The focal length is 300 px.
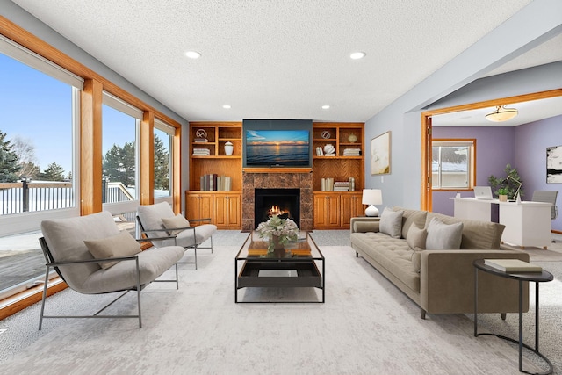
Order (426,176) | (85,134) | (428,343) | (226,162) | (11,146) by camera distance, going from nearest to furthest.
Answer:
(428,343)
(11,146)
(85,134)
(426,176)
(226,162)

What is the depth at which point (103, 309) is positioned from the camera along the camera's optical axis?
8.24 ft

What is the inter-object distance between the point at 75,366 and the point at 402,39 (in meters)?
3.77

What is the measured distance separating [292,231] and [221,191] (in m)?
4.14

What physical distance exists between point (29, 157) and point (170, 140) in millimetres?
3678

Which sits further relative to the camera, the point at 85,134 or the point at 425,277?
the point at 85,134

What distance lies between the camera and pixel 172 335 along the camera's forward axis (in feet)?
7.04

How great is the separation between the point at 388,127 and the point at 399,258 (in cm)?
335

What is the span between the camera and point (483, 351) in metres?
1.95

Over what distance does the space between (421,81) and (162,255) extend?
13.3 feet

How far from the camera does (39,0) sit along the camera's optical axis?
2.43 meters

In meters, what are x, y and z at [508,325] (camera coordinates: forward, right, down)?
(2.32, 1.78, 1.08)

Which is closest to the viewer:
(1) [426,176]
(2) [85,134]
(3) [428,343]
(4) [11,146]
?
(3) [428,343]

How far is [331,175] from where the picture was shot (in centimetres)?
741

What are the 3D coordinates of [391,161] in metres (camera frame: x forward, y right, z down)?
(5.48, 2.04, -0.49)

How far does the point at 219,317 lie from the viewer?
2.44m

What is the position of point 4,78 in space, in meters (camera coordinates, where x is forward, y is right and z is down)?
(2.64, -2.46, -0.97)

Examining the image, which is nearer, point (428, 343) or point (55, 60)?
point (428, 343)

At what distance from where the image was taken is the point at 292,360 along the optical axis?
73.0 inches

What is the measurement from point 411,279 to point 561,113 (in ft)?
22.8

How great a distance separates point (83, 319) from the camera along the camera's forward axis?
242 cm

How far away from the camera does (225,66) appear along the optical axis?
3.72 metres

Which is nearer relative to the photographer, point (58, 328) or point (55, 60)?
point (58, 328)
